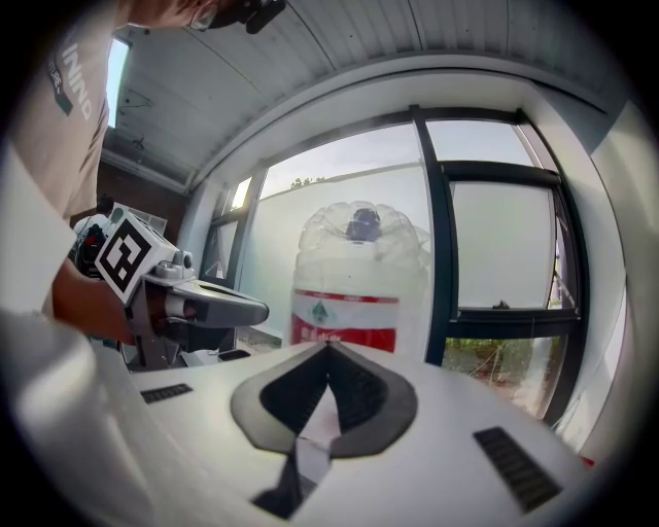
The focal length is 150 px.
The spot at pixel (322, 175) — depth (mm)? Return JSON. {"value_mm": 1183}
Which is closer: the spot at pixel (307, 213), the spot at pixel (330, 291)? Return JSON. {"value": "spot at pixel (330, 291)"}
Does the camera see the spot at pixel (215, 156) from a shorter distance than the spot at pixel (371, 344)? Return JSON. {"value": false}
The spot at pixel (328, 198) — depth (mm)? Return JSON. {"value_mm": 1101}
